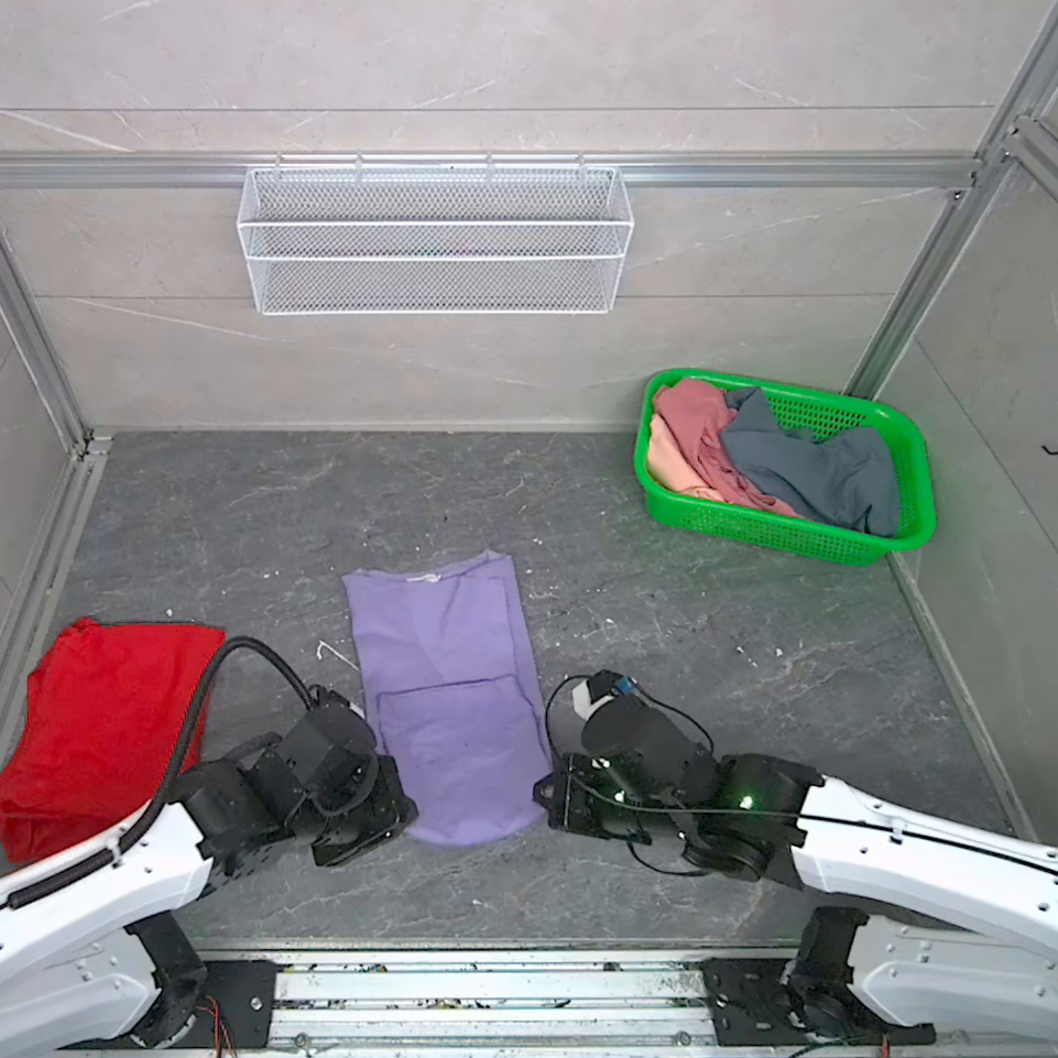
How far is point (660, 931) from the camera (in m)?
0.796
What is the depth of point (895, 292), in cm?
107.7
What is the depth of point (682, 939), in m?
0.793
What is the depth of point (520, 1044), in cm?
73.9
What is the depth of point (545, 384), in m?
1.204
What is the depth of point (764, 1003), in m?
0.750
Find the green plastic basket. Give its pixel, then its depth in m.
(766, 467), 1.058 m
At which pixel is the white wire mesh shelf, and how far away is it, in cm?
(307, 251), 89.5 cm
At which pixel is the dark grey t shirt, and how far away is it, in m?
(846, 477), 1.084 m
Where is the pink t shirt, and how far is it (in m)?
(687, 450), 1.060 m
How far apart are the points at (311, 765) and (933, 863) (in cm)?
41.9
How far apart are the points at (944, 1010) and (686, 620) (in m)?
0.493
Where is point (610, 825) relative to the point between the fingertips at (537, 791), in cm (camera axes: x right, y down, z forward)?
4.6, -1.2, -11.3
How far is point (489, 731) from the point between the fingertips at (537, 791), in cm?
13.3
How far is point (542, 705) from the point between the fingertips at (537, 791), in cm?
14.5
